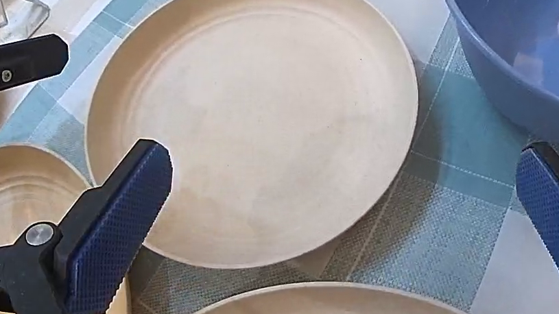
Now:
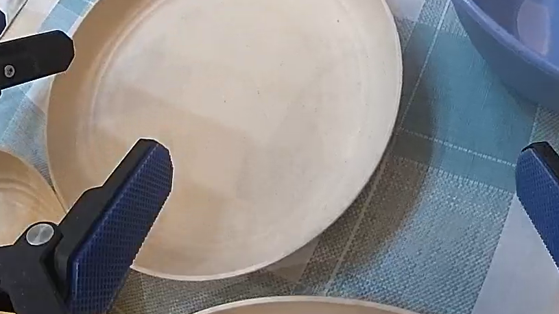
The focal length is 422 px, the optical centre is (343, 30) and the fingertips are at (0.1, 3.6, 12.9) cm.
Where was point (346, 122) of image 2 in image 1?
[365, 143]
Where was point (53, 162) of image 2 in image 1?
[91, 163]
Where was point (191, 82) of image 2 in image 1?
[223, 103]
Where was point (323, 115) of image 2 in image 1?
[344, 136]
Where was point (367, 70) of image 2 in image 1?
[386, 100]
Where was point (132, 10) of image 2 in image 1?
[171, 36]
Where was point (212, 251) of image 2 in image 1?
[239, 245]
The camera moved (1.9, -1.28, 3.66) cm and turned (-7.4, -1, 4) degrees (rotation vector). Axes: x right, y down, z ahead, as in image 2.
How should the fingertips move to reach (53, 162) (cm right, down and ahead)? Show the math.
Match in image 1: (91, 163)
Lens distortion: too large to triangulate
Depth by eye ≈ 18.4 cm
Right of the camera ≈ -16.1 cm
Down from the camera ≈ 7.4 cm
From the fingertips = (right, down, depth) − fingertips = (-16.1, 7.4, 18.4) − (0.1, 3.6, 12.9) = (-16.2, 3.8, 5.5) cm
Would the fingertips close on that exact spot? no
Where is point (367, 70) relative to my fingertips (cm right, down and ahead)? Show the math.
Match in image 1: (386, 100)
Lens distortion: small
With the camera's turn undone = (386, 100) rotated by (7.4, 1, -4) degrees = (396, 42)
Shift in x = 396 − 367 = 29 px
Pixels from centre = 396 − 343 = 53 px
Depth = (focal length × move right − pixels from centre × move ahead) ÷ shift = (422 × 1.9 − 53 × 3.66) ÷ 29 = (801.8 − 193.98) ÷ 29 = 607.82 ÷ 29 = 21.0 cm
Right of the camera = (x − centre x) × depth ÷ focal length = (367 − 343) × 21.0 ÷ 422 = 1.2 cm
Down from the camera = (y − centre y) × depth ÷ focal length = (70 − 30) × 21.0 ÷ 422 = 2.0 cm
From the fingertips = (right, down, depth) − fingertips = (1.2, 2.0, 21.0) − (0.1, 3.6, 12.9) = (1.1, -1.6, 8.1) cm
Would the fingertips close on that exact spot? no
